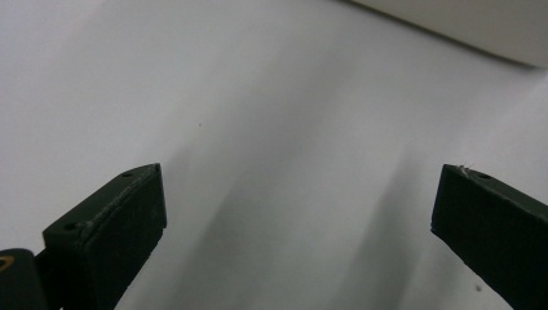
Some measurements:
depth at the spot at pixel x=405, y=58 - 133 mm
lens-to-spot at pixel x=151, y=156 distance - 129 mm
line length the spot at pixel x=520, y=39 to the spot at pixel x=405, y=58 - 46 mm
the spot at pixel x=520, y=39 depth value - 121 mm
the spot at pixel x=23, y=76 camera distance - 148 mm
